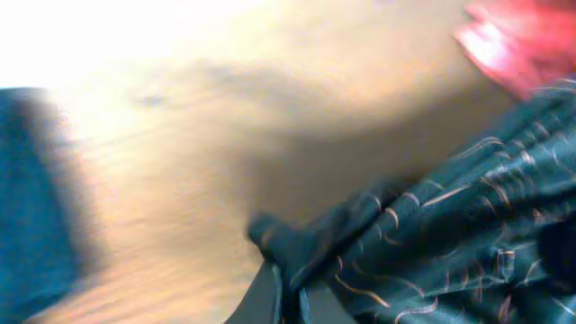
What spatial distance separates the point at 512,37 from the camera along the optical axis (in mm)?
327

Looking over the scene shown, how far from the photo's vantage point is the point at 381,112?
0.32 meters

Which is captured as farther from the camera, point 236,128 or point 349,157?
point 236,128

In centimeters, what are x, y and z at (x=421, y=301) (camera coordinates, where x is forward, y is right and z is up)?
(23.4, 10.6, -11.1)

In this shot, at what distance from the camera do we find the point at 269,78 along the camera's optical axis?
349mm

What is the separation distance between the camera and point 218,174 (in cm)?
30.6

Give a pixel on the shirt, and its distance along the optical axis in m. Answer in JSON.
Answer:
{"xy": [432, 243], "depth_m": 0.247}

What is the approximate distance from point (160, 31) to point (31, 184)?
0.785 ft

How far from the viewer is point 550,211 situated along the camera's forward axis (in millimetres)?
247

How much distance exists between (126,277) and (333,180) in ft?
0.71

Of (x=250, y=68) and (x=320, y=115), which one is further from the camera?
(x=250, y=68)

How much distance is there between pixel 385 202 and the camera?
275mm

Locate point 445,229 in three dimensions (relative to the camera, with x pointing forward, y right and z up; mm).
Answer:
(249, 133, -57)

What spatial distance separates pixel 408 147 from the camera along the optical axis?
299mm

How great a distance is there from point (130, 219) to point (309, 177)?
186 millimetres

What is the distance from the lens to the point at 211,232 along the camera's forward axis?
28.2 cm

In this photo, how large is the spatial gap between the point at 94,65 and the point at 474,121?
0.47 m

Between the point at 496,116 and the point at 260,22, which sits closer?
the point at 496,116
